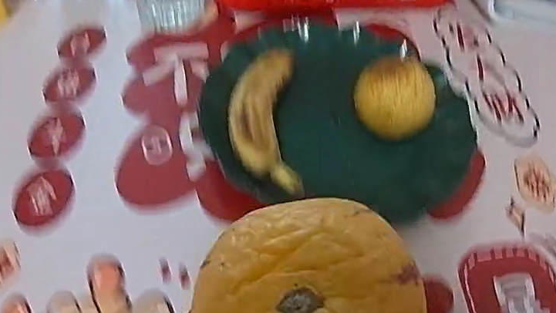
Input: To tow the wrinkled yellow citrus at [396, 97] further from the centre of the photo, which side of it should the rope be tied to, right or left?
Output: right
Input: Always grabbing the leftmost remaining item in view, which of the banana or the wrinkled yellow citrus gets picked second?
Output: the wrinkled yellow citrus
